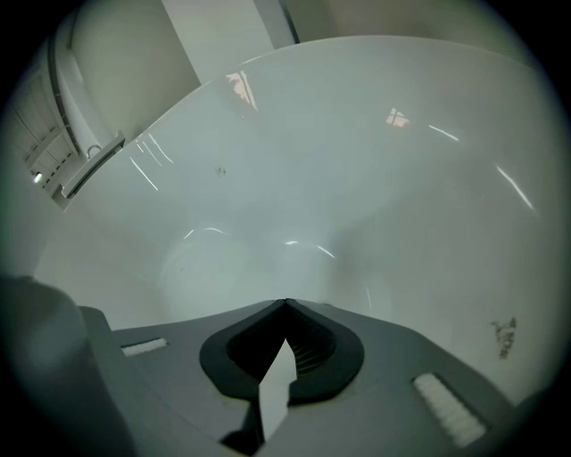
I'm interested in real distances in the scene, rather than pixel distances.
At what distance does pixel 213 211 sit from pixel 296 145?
1.247 ft

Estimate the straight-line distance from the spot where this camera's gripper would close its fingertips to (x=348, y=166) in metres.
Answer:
0.229

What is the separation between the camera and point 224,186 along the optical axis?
371 mm

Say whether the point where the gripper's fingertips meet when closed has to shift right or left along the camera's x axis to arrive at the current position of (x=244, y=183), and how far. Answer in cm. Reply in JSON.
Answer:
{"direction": "left", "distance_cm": 10.7}

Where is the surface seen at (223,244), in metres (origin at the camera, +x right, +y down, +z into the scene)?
(-0.232, 0.048, 0.463)

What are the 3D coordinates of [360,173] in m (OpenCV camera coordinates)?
(0.128, -0.100, 0.207)

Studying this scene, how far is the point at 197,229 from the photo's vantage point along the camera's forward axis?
1.738 feet

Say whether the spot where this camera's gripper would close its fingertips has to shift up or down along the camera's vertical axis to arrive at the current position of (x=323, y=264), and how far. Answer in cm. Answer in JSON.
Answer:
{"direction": "down", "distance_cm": 3.7}

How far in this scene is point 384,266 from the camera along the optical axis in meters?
0.247

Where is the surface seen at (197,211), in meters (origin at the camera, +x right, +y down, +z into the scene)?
(-0.362, -0.080, 0.483)

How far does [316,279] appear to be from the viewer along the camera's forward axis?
342 mm

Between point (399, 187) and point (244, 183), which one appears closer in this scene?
point (399, 187)

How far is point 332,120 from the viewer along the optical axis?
17.5 cm

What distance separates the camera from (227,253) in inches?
17.53

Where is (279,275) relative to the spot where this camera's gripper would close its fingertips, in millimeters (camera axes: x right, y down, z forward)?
(-14, 74, 266)

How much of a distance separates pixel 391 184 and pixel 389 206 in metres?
0.040

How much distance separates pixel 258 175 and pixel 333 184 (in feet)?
0.587

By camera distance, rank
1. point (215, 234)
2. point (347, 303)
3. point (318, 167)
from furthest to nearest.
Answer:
point (215, 234) > point (347, 303) > point (318, 167)

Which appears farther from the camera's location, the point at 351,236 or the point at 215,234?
the point at 215,234

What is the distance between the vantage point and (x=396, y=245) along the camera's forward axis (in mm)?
217

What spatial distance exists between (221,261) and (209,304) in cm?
15.5

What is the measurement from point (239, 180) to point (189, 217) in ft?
1.144

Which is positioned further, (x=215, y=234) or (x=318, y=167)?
(x=215, y=234)

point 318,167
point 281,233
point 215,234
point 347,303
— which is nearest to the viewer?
point 318,167

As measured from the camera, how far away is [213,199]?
0.421 m

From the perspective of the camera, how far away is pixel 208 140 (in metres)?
0.287

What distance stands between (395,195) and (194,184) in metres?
0.561
